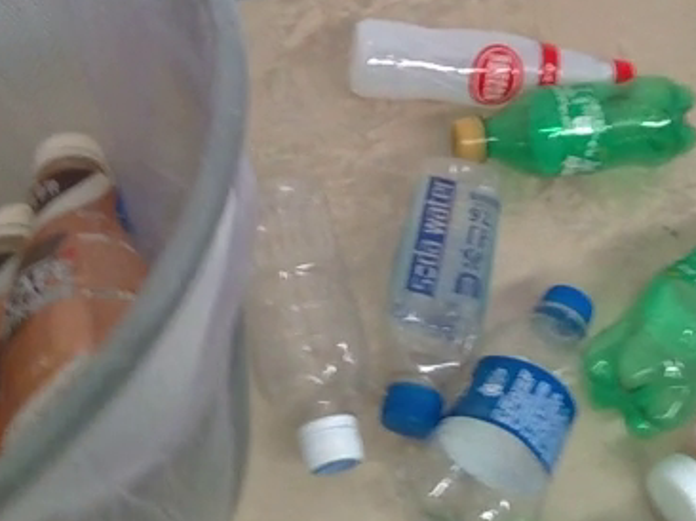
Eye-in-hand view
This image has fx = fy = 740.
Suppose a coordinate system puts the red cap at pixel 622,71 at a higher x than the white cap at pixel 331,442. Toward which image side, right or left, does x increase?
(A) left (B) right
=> B
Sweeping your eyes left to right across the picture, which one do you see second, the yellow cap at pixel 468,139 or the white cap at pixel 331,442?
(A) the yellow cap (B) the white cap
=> A
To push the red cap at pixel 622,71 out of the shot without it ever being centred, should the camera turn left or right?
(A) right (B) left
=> B
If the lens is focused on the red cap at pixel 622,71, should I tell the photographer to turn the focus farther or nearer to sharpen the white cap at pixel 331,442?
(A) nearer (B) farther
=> A
